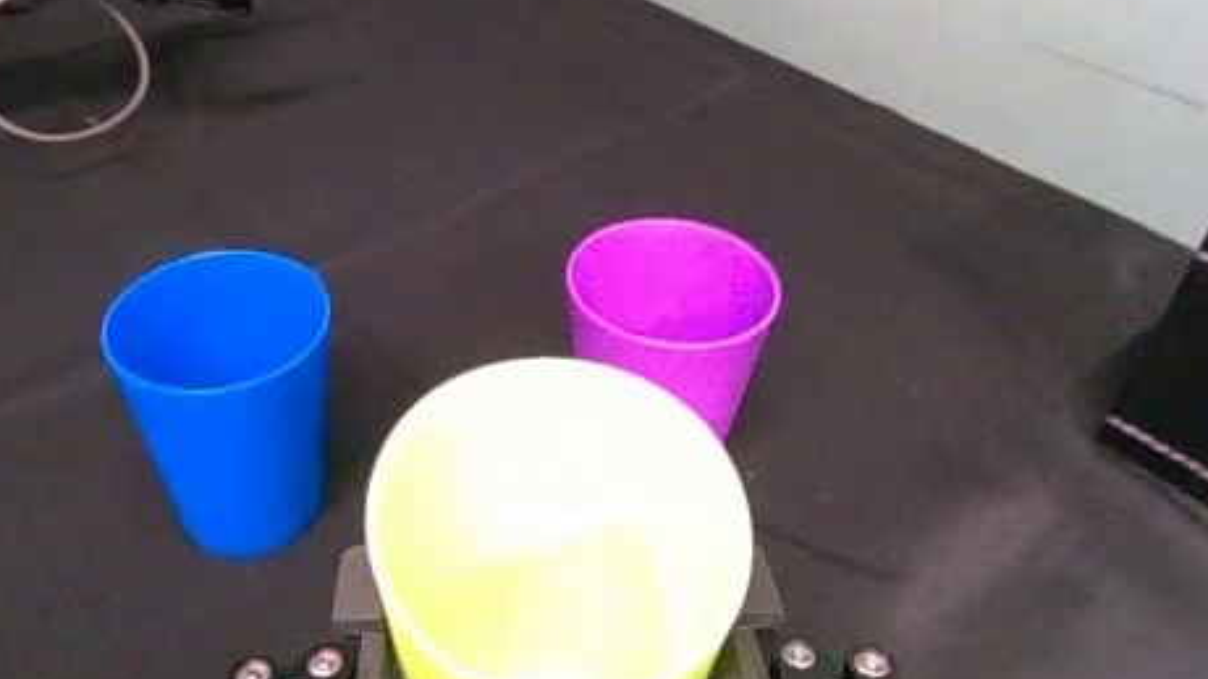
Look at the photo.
The real width of the blue cup near (x=218, y=342) is roughly 5.7 centimetres.
In terms of distance to the camera, between the purple cup near (x=672, y=297) and the yellow-green cup near (x=556, y=512) the larger belongs to the purple cup.
From one end to the other, the blue cup near (x=218, y=342) is roughly 9.3 centimetres.
The image puts the blue cup near (x=218, y=342) at a depth of 33.2 centimetres.
